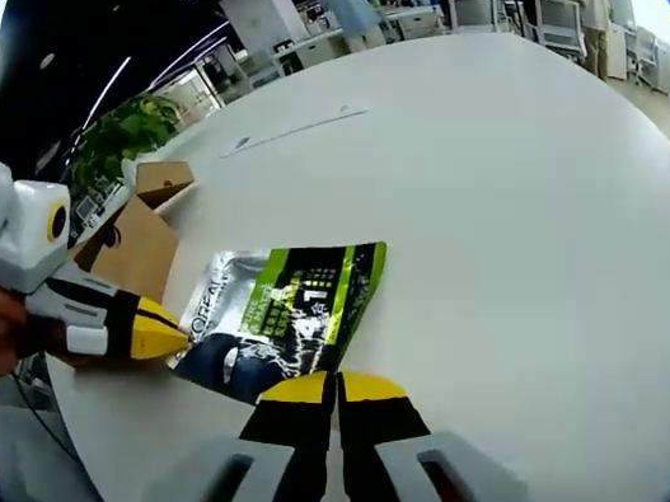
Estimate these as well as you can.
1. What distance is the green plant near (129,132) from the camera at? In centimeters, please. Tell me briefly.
Approximately 51.2cm.
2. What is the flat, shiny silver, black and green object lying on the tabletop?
It is a product packet.
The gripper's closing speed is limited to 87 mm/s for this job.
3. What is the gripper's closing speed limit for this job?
The gripper's closing speed limit is 87 mm/s.
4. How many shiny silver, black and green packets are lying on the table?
There is one packet.
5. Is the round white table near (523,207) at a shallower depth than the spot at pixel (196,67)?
Yes
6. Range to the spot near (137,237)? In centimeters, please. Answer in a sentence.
The spot near (137,237) sits about 24.4cm away.
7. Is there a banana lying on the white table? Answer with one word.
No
